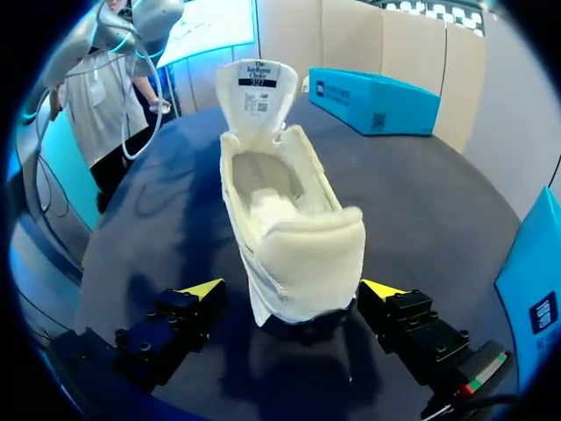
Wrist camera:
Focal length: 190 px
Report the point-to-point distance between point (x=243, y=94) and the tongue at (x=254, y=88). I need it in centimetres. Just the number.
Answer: 1.2
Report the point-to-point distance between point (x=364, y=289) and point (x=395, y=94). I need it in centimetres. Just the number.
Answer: 43.7
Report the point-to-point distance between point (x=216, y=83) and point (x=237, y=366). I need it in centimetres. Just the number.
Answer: 24.4
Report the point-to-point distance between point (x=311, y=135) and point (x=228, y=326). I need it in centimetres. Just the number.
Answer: 38.6
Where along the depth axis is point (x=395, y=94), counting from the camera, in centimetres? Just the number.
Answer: 31.1
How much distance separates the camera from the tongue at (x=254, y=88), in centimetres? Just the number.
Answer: 14.0
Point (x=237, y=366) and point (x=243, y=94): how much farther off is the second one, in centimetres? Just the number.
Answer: 2.6
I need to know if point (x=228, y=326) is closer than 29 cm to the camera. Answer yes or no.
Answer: yes
